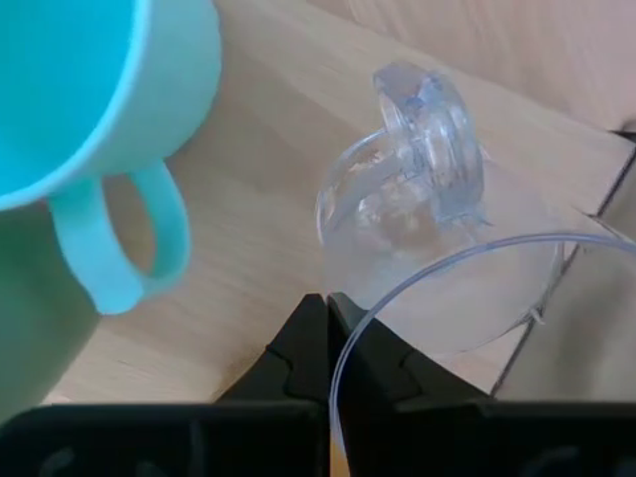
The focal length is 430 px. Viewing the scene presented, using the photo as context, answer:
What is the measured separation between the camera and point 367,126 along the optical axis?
177 millimetres

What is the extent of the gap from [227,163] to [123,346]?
0.327ft

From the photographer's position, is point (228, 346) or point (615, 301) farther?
point (615, 301)

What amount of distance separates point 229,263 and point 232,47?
0.088m

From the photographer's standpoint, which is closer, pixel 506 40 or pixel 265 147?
pixel 265 147

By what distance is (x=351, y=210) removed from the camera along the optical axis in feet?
0.524

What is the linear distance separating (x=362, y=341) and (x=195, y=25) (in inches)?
4.15

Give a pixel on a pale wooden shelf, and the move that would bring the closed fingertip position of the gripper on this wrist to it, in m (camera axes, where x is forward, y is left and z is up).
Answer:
(260, 159), offset (0.067, 0.026, 0.053)

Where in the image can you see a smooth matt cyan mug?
[21, 106]

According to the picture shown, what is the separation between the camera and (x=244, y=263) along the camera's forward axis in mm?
188

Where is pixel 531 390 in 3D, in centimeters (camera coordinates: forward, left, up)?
(22.9, -11.1, -7.9)

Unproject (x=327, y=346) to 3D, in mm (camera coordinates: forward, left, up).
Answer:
(77, -2, -19)

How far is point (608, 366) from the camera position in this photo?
0.236 m

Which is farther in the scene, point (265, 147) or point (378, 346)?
point (265, 147)

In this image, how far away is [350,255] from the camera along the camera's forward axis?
0.538ft

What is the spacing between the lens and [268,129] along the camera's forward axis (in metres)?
0.174

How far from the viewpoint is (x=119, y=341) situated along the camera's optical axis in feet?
0.637

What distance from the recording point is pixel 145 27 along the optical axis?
3.42 inches

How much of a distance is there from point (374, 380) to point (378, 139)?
0.119 metres
